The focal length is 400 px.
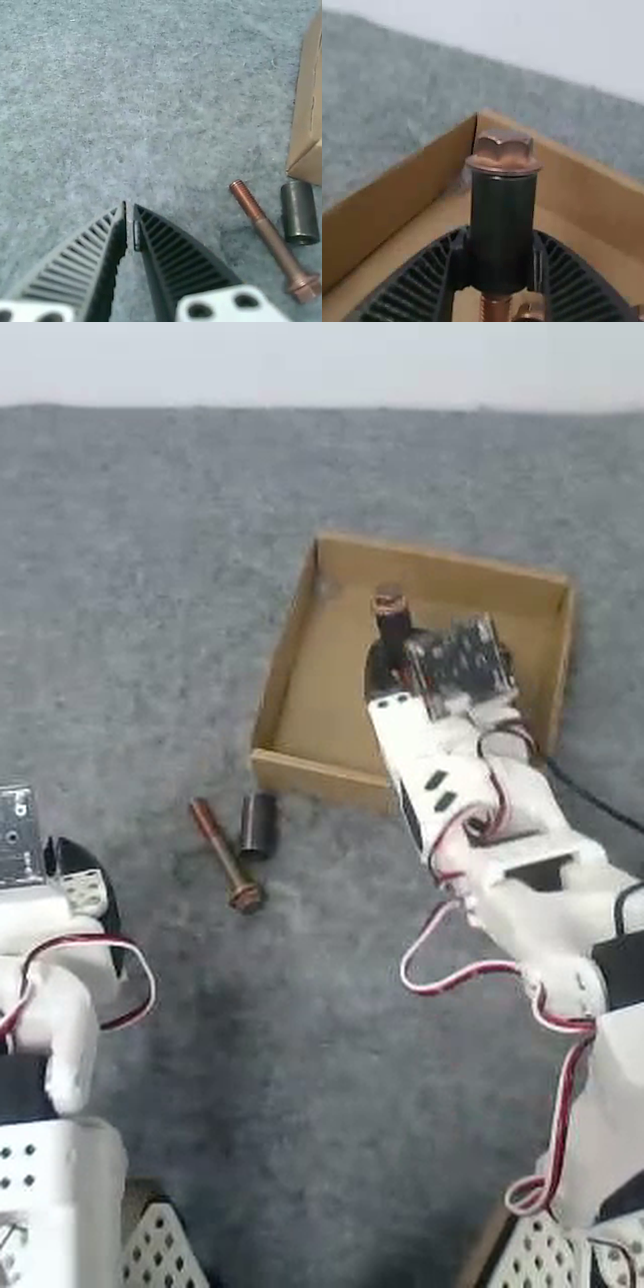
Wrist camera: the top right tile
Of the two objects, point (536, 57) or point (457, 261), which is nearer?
point (457, 261)

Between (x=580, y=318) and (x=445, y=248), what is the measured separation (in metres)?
0.04

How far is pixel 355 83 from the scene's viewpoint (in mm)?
334

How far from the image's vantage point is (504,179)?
10.9 cm

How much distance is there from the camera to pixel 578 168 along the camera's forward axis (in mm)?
222

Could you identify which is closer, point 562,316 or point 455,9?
point 562,316

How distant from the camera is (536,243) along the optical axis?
116 mm

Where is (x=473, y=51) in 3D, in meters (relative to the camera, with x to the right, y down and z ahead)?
(-0.009, -0.106, 0.386)

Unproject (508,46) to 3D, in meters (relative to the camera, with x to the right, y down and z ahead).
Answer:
(0.024, -0.106, 0.368)

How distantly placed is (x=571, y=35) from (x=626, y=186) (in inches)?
6.95

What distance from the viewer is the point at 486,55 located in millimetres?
383

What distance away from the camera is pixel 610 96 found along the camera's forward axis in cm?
35.6

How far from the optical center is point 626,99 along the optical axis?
0.35m

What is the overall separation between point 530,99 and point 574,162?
0.13 metres

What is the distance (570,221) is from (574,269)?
0.474 feet

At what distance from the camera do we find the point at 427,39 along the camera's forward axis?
0.40m

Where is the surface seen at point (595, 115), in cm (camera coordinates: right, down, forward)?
(9.5, -3.8, 33.3)

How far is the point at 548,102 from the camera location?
1.119ft

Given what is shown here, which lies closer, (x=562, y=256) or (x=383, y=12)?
(x=562, y=256)

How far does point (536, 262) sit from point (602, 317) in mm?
30

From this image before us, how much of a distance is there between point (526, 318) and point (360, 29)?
12.99 inches
